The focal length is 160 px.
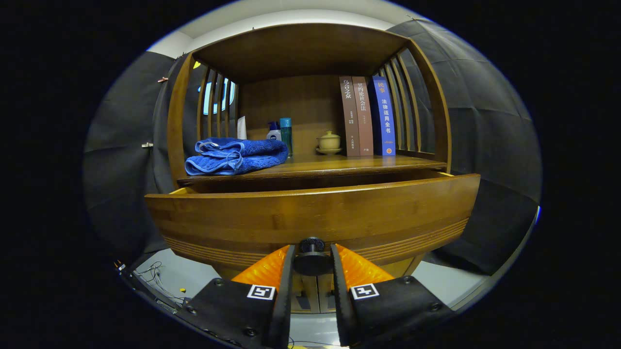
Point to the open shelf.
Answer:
[310, 164]

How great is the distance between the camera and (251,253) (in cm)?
14.1

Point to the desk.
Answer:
[340,164]

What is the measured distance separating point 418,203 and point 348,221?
0.075 meters

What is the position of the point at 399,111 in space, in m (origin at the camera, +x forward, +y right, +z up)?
(0.373, 0.247, 0.233)

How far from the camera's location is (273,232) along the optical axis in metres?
0.136

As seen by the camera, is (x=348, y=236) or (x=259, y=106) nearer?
(x=348, y=236)

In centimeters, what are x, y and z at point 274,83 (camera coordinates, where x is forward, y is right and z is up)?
(48.4, -15.0, 42.6)

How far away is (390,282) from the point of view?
0.061 meters

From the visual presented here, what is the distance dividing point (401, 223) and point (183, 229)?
0.815 ft

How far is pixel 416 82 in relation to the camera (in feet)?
2.054

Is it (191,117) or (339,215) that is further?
(191,117)

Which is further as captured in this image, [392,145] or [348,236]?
[392,145]

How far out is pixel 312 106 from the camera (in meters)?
0.515

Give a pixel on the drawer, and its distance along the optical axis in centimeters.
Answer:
[310, 218], 13.4 centimeters

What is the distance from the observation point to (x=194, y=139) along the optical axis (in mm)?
762

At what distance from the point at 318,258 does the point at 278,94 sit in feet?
1.969

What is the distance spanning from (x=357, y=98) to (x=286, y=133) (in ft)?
0.786

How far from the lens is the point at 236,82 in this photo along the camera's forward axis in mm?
442

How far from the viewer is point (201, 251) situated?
139 millimetres
